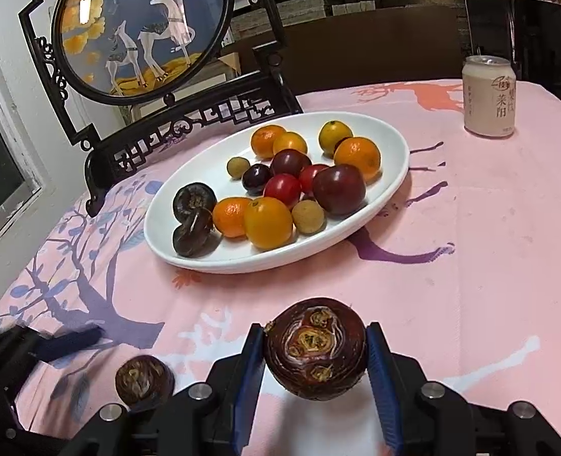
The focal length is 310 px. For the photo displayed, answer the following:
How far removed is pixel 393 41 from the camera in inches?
35.02

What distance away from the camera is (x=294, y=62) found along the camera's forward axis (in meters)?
1.071

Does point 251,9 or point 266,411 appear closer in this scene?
point 266,411

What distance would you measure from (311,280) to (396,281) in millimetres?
58

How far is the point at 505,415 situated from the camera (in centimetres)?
5.6

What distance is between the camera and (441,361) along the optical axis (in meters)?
0.133

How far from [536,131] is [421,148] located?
164mm

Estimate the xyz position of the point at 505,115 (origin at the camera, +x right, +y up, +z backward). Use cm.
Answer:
(24.1, 13.2, -26.2)

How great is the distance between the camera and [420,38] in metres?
0.841

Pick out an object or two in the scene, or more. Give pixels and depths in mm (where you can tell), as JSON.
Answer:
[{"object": "plate", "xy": [349, 228], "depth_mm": 196}, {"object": "larger dark brown water chestnut", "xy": [316, 353]}]

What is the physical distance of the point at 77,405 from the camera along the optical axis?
0.179m

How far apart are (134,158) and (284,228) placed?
41.0 centimetres

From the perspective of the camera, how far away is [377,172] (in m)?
0.258

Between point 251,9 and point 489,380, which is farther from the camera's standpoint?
point 251,9

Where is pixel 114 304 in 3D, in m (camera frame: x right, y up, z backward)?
(-0.157, -0.067, -0.257)

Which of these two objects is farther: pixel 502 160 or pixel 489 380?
pixel 502 160

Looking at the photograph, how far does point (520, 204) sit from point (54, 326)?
464mm

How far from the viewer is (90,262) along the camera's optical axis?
33.9cm
